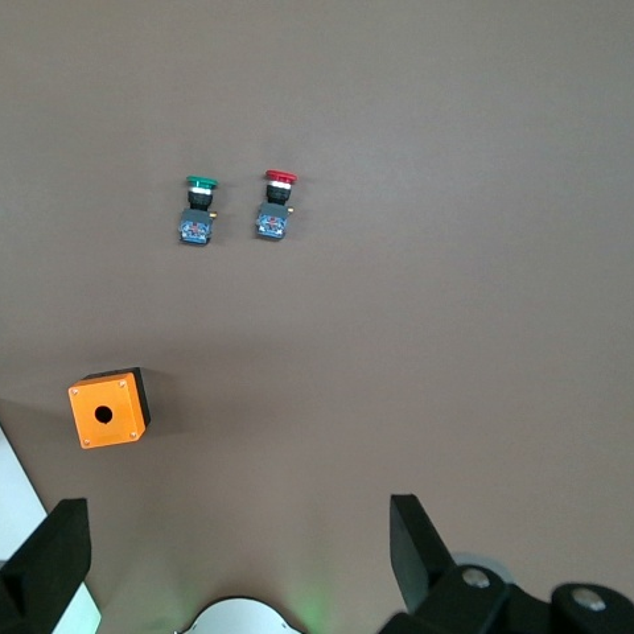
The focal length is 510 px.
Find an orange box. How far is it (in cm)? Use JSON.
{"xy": [107, 399], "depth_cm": 60.8}
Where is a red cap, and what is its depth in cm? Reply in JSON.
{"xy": [275, 175], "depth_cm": 60.6}
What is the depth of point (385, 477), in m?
0.687
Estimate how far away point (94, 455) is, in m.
0.685
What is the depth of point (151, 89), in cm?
61.3
